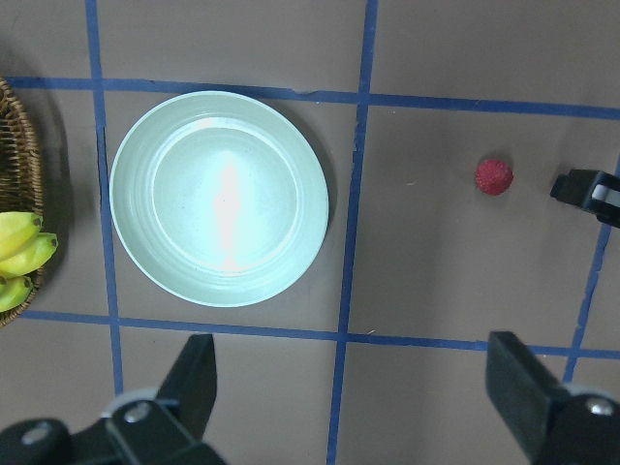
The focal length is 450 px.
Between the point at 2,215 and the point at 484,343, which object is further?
the point at 484,343

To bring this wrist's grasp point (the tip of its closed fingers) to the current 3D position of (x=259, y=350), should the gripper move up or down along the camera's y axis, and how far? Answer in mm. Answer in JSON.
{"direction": "down", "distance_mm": 85}

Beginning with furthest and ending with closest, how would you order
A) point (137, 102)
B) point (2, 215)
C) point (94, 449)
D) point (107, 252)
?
point (107, 252) > point (137, 102) > point (2, 215) > point (94, 449)

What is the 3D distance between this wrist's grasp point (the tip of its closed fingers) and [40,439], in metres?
0.096

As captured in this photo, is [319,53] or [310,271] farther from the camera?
[310,271]

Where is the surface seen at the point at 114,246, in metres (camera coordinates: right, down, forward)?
(-0.198, 0.015, 0.443)

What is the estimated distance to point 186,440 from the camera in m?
0.084

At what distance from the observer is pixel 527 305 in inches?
17.62

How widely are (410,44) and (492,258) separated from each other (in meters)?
0.211

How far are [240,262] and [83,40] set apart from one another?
0.237 metres

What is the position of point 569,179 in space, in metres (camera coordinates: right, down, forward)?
(0.204, -0.042, 0.367)

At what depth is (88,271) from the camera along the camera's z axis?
451 mm

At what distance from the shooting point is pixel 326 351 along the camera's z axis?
1.539ft

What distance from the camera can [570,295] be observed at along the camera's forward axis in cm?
44.4

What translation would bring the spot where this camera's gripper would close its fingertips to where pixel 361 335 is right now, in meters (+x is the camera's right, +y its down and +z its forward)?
(0.033, 0.068, 0.303)

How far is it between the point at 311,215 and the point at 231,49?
0.158m

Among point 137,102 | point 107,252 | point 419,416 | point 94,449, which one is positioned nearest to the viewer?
point 94,449

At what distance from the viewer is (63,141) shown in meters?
0.415

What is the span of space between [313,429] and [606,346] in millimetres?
317

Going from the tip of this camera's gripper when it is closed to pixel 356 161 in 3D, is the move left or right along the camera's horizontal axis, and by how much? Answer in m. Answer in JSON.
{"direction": "right", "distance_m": 0.024}

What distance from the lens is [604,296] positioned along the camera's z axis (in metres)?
0.443

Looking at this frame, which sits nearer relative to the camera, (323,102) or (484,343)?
(323,102)

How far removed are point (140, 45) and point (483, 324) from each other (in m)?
0.412

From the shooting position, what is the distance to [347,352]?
46.9cm

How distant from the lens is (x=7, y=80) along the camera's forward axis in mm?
401

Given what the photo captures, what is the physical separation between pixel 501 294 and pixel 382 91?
22.7 cm

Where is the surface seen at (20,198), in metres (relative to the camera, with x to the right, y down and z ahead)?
(-0.274, -0.031, 0.417)
